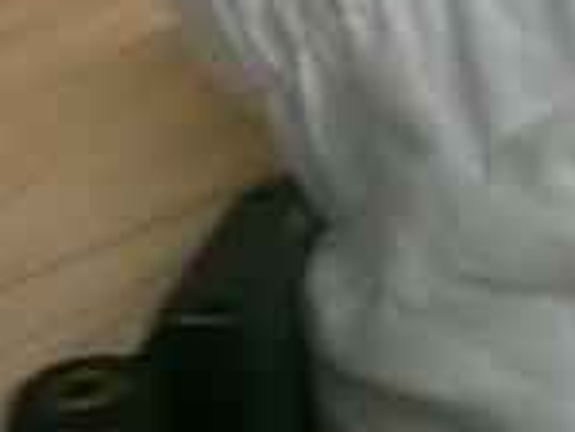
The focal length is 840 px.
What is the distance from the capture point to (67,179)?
124 mm

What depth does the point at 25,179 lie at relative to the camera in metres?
0.125

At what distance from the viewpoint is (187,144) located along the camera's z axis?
0.126 metres

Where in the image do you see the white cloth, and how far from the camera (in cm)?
(522, 349), 7.5 cm

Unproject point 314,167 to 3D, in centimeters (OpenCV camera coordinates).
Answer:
(0.3, -0.5, 9.2)

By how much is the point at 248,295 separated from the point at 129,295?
0.043 metres

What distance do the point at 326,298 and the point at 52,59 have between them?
0.230 feet

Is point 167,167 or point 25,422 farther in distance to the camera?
point 167,167

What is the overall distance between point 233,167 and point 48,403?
0.191ft

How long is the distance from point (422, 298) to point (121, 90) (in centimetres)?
6.9

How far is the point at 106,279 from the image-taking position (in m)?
0.117

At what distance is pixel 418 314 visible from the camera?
0.258 feet

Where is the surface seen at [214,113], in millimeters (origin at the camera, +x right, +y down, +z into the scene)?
(-10, -15, 128)

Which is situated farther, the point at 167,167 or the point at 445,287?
the point at 167,167

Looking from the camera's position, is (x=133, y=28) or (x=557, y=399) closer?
(x=557, y=399)

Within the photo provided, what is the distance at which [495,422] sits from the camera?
7.3 cm

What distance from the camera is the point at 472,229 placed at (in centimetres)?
8.0

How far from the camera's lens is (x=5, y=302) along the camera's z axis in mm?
117
